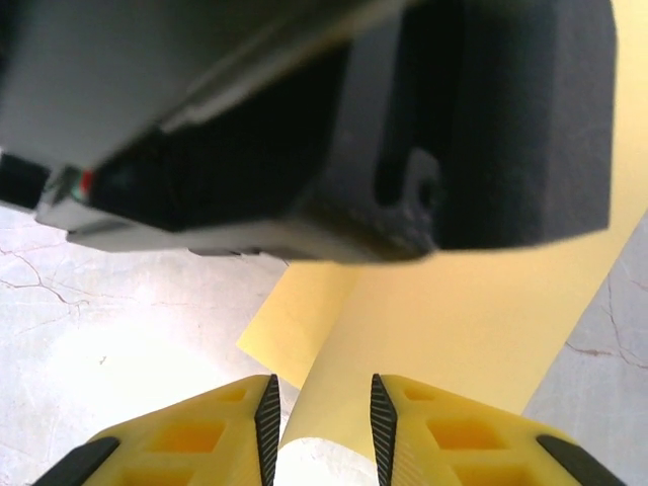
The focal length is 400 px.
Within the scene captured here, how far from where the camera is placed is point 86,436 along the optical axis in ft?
0.471

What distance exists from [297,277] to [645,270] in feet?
0.430

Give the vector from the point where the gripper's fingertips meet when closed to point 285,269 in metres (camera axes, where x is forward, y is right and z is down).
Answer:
(0.056, -0.014, -0.026)

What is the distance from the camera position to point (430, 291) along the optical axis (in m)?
0.148

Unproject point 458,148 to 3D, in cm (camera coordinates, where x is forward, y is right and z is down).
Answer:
(4.2, 1.5, -1.0)

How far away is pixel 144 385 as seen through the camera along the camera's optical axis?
0.145 meters

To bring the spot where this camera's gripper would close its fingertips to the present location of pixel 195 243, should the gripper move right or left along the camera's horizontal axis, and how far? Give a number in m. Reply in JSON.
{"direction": "left", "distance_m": 0.017}

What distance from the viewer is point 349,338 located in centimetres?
14.7

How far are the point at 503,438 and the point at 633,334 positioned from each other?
4.84 inches

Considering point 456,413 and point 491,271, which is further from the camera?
point 491,271

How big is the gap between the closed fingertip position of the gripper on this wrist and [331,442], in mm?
62

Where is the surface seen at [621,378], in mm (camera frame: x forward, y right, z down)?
(145, 111, 49)

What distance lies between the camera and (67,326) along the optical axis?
148mm

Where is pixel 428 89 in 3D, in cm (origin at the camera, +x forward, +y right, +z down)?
(4.1, 1.1, -1.6)

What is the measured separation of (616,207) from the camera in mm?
151

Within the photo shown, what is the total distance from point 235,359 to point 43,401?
0.073 metres

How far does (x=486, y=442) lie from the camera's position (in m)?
0.065

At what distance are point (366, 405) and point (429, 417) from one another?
82mm

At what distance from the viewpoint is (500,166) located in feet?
0.132

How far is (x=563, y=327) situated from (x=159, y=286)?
152 millimetres

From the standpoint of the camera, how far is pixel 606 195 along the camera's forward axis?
0.061 metres

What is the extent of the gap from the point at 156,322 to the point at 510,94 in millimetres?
141

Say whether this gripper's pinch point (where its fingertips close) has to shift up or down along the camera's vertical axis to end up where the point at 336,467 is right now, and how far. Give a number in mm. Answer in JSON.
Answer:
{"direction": "down", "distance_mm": 45}

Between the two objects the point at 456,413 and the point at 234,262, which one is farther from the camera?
the point at 234,262
